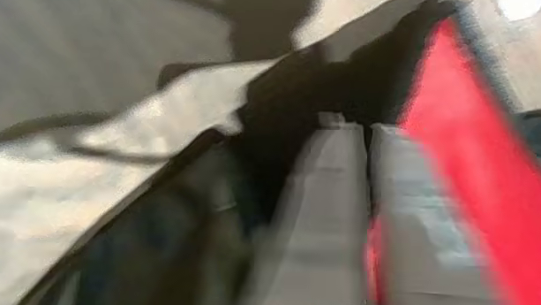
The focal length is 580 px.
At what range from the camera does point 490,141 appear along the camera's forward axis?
0.259m

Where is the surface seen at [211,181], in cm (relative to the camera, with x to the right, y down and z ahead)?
(-2.7, 1.3, 26.4)

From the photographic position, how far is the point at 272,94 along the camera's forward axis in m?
0.304

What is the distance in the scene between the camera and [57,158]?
0.993 feet

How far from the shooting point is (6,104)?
0.929 feet

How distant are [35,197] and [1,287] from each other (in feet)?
0.221

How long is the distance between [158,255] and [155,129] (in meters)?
0.076

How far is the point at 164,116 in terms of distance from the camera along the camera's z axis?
0.299m

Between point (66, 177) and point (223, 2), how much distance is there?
0.123m

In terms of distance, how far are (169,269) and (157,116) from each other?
8.9 cm

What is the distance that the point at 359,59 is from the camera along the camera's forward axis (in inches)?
11.89

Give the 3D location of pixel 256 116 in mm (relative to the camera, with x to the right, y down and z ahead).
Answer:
(-7, -19, 308)

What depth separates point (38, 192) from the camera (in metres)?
0.309

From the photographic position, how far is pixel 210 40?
0.285 metres

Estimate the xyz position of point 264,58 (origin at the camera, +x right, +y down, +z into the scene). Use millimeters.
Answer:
(-3, -47, 294)

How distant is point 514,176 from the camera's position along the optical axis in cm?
27.0

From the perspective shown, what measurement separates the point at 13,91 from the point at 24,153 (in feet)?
0.112

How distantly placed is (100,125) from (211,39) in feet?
0.234
